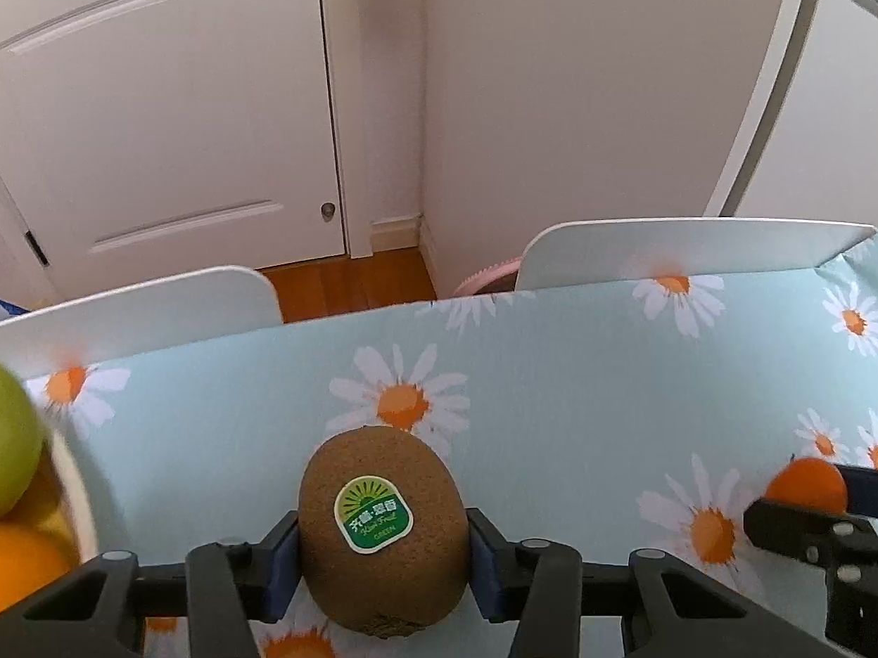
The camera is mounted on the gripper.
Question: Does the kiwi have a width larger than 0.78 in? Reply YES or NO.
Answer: YES.

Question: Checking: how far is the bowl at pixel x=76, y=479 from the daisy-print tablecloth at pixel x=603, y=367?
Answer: 8.1 in.

